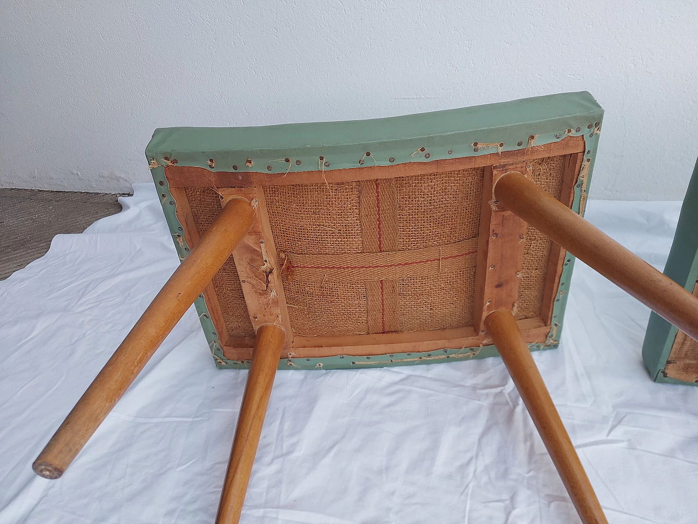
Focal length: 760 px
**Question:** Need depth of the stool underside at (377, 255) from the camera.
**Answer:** 0.805 metres

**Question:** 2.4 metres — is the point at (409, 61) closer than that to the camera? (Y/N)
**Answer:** Y

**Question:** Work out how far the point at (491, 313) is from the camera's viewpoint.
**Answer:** 0.849 metres

